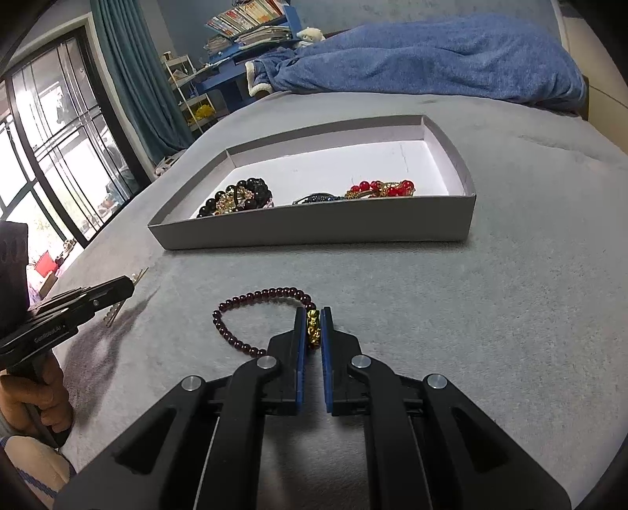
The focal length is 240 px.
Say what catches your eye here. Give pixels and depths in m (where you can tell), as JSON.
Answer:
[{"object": "window", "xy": [47, 156]}, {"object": "dark purple bead bracelet", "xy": [243, 309]}, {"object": "cluttered blue desk", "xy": [235, 66], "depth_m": 1.107}, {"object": "box", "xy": [314, 232], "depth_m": 0.168}]

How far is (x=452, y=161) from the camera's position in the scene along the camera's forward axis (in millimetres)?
169

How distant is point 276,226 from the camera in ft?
0.559

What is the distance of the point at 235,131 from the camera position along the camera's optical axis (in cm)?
58.5

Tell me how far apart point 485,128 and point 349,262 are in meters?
0.365

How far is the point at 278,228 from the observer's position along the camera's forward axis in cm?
17.2

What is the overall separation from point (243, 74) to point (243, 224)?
1.553m

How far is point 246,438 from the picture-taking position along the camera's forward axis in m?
0.048

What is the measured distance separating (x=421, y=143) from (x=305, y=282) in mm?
231

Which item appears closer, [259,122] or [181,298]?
[181,298]

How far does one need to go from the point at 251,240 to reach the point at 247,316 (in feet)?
0.218

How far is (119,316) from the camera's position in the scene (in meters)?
0.181

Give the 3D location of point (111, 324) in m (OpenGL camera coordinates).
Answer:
(-0.196, -0.066, -0.170)

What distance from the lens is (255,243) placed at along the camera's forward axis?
0.628ft

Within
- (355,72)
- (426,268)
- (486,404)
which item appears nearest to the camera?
(486,404)

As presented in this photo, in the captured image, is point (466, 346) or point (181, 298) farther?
point (181, 298)

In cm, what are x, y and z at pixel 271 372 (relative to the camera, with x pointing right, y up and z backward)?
(-1.4, -3.9, -7.5)

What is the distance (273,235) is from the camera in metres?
0.179
